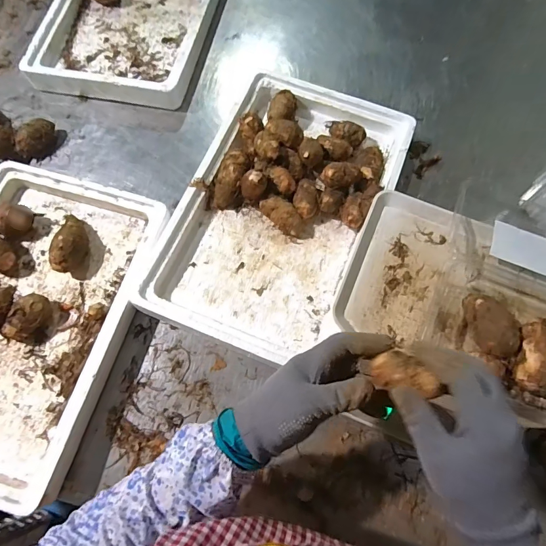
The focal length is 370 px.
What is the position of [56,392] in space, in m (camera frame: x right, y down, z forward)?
(-0.298, 0.165, 0.503)

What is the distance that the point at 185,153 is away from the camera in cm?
66.4

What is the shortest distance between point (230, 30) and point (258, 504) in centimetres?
84.8

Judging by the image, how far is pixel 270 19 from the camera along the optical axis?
78.4 centimetres

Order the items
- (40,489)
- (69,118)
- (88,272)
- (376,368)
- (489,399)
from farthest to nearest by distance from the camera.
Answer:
(69,118)
(88,272)
(40,489)
(376,368)
(489,399)

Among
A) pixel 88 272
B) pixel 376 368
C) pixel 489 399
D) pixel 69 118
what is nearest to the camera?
pixel 489 399

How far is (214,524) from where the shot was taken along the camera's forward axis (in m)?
0.30

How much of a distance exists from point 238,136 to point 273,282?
0.26 meters

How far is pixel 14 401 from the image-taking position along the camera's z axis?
1.637 feet

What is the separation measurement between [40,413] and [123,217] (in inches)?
12.10

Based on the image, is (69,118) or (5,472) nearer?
(5,472)

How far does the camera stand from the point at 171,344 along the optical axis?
0.54m

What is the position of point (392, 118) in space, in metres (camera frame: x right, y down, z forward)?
(0.202, -0.262, 0.644)

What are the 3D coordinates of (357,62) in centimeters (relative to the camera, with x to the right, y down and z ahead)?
(16.5, -41.1, 73.9)

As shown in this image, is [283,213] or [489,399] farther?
[283,213]

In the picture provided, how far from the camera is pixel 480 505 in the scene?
0.26 m

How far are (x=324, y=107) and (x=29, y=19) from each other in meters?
0.66

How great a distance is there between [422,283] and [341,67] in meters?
0.49

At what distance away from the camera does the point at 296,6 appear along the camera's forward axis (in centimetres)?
79.9

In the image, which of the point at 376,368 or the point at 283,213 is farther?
the point at 283,213

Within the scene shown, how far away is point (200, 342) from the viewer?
54.5 centimetres

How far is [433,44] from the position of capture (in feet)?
2.47

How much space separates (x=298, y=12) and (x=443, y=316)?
0.70 m
